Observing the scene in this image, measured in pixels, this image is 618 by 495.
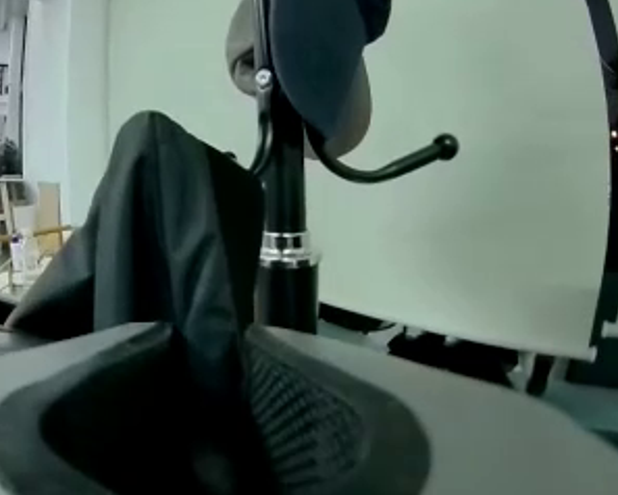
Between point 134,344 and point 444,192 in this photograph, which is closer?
point 134,344

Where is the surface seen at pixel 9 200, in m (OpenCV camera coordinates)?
(-2.409, -0.260, 1.802)

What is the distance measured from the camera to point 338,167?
0.24 m

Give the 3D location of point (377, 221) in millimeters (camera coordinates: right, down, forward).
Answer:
(125, -45, 595)

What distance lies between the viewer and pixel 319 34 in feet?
0.49

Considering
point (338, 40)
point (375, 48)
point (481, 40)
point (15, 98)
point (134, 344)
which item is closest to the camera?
point (134, 344)

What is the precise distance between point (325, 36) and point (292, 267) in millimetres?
156

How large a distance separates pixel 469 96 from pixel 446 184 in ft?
0.46

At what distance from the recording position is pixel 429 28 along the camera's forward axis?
456mm

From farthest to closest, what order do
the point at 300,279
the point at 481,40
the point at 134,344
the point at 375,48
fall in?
the point at 375,48 → the point at 481,40 → the point at 300,279 → the point at 134,344

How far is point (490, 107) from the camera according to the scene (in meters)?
0.45

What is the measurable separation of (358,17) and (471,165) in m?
0.40

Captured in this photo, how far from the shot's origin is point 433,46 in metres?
0.46

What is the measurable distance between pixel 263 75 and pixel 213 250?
5.62 inches

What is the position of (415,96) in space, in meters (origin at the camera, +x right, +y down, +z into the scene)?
(0.191, -0.242, 0.505)

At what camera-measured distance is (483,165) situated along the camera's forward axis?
478 millimetres

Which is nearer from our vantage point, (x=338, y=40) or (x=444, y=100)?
(x=338, y=40)

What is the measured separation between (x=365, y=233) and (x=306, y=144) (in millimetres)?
402

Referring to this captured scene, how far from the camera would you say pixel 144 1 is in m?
0.90

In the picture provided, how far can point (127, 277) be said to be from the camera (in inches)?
3.87

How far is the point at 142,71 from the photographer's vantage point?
97.9 centimetres

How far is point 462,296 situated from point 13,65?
7.61m

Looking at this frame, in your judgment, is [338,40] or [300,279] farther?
[300,279]
